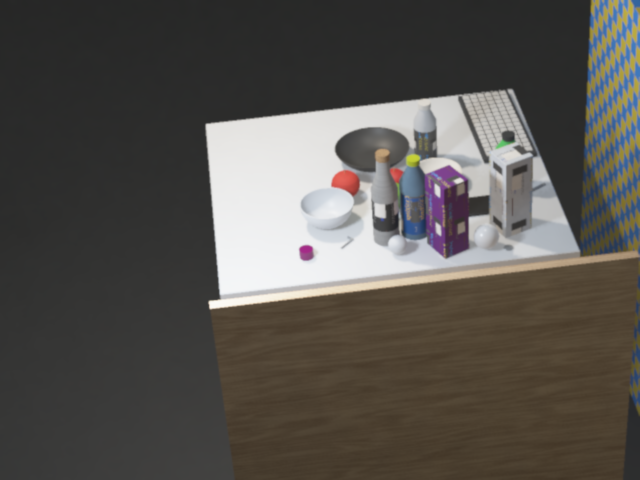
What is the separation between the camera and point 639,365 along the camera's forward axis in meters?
3.67

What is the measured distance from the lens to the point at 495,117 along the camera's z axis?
3.69 m

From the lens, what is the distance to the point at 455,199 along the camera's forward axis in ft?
10.48

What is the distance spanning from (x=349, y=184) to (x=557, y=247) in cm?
50.6

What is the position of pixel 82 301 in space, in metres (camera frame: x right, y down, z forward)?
(-0.680, 0.176, 4.250)

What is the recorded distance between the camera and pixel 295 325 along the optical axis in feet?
9.23

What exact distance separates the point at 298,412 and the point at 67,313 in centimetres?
144.0

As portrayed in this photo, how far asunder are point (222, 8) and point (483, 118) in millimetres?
2171

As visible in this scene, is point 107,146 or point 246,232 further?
point 107,146

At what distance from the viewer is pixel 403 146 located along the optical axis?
359.9 centimetres

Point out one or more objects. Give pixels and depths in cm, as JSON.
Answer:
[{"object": "ball", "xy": [397, 244], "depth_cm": 327.0}, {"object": "bottle", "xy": [384, 201], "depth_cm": 325.1}]

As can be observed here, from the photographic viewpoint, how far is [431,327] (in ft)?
9.36

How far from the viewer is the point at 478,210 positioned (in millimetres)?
3397

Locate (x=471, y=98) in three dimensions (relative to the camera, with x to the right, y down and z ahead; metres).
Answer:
(0.385, -0.360, 3.774)

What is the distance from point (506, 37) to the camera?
5.31 metres

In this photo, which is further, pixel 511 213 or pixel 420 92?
pixel 420 92

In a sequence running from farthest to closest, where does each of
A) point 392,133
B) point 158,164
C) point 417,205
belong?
point 158,164 → point 392,133 → point 417,205

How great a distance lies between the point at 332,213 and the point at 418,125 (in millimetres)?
301
